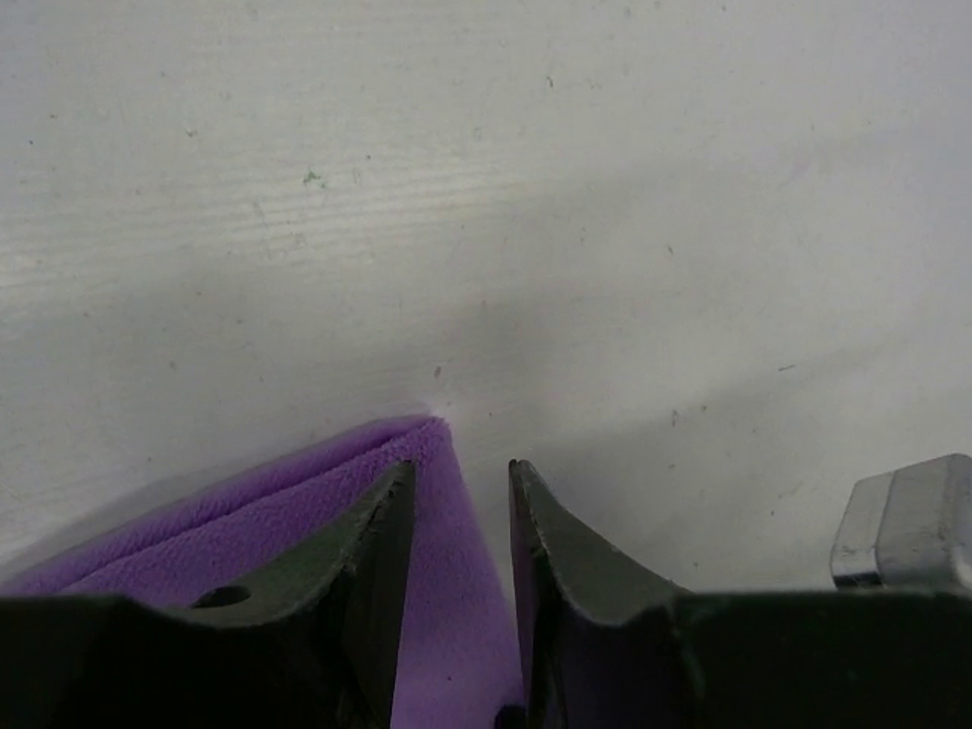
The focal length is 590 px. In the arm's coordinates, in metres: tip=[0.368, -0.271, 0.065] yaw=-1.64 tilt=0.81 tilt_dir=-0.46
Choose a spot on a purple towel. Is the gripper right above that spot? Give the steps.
Purple towel: at (190, 547)
Spot straight below the gripper: (415, 430)
Gap right in the image ≈ -0.066 m
Gap up in the image ≈ -0.028 m
Image right, in the arm's axes = (cos(yaw), sin(yaw)) = (cos(-1.64), sin(-1.64)) = (-0.069, -0.998)
Image up, in the arm's axes = (-sin(yaw), cos(yaw)) = (0.998, -0.069)
Move = gap right * image right + gap up * image up = -0.066 * (-0.069, -0.998) + (-0.028) * (0.998, -0.069) = (-0.023, 0.068) m
Target = tip + move = (0.368, -0.271) + (-0.023, 0.068) = (0.345, -0.203) m
Distance to move = sqrt((-0.023)^2 + 0.068^2) = 0.072 m
Lined up (within 0.02 m)? 0.072 >= 0.02, so no
